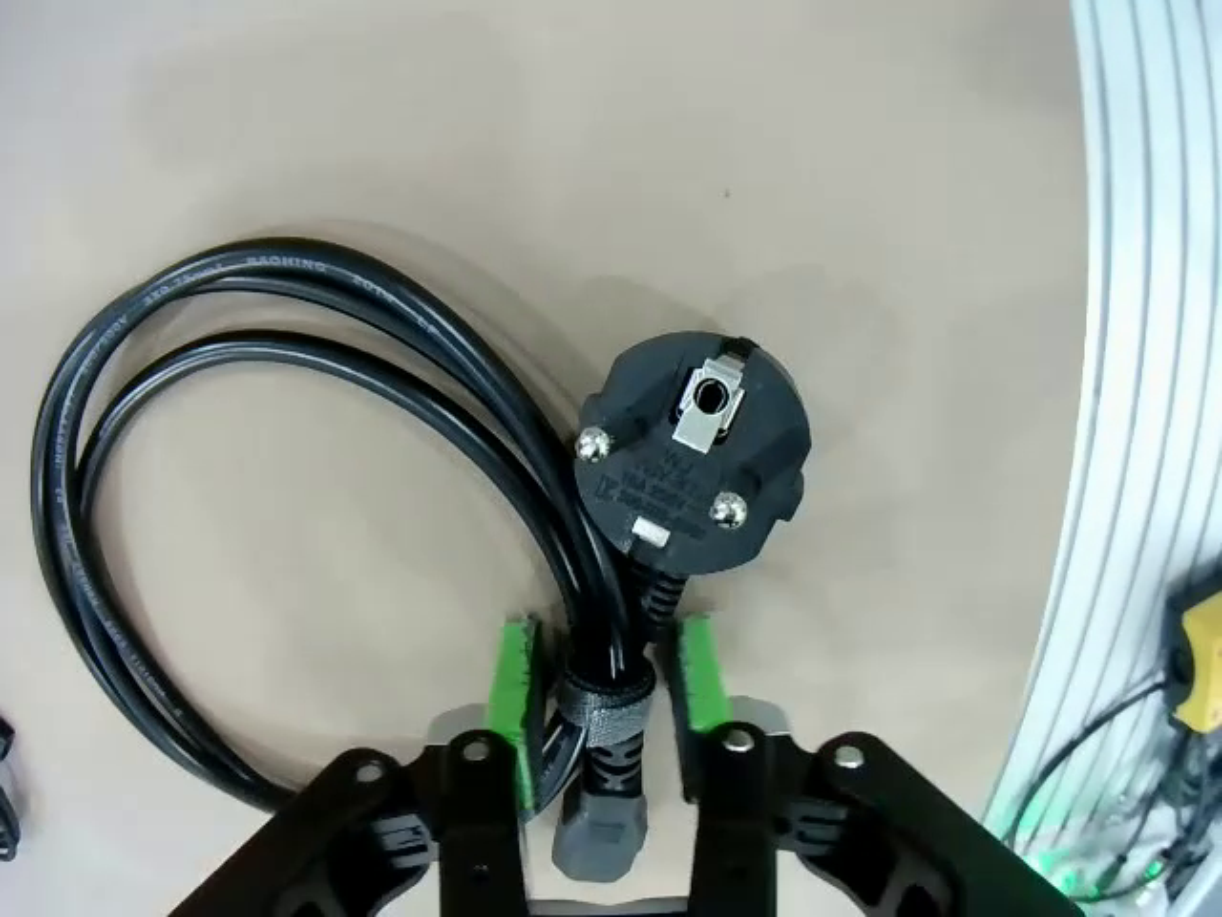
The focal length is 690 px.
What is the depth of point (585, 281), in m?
0.127
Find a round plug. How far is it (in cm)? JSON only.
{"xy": [697, 453], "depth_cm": 10.2}
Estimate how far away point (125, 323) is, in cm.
12.0
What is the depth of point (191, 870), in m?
0.196
